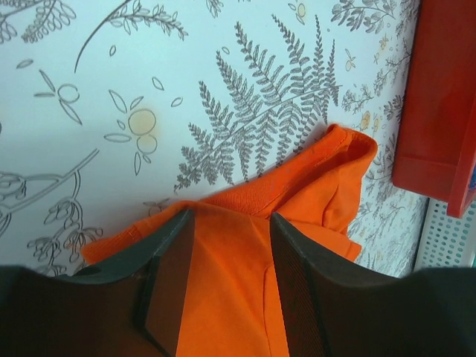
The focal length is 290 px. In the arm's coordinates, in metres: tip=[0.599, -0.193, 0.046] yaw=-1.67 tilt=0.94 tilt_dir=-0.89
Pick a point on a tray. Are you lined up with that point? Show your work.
Tray: pixel (439, 97)
Going straight down, the gripper lands at: (215, 210)
Offset right in the image ~ 0.270 m
Offset up in the image ~ 0.063 m
Image right, in the arm's axes = (cos(yaw), sin(yaw)) = (cos(-1.67), sin(-1.67)) = (-0.099, -0.995)
Image up, in the arm's axes = (-sin(yaw), cos(yaw)) = (0.995, -0.099)
Move = offset right * image right + offset up * image up = 0.270 * (-0.099, -0.995) + 0.063 * (0.995, -0.099) = (0.036, -0.275) m
New position = tip + move = (0.599, -0.193) + (0.036, -0.275) = (0.635, -0.468) m
Length of the move = sqrt(0.036**2 + (-0.275)**2) = 0.277 m
Lined up (within 0.02 m)? 0.277 >= 0.02, so no
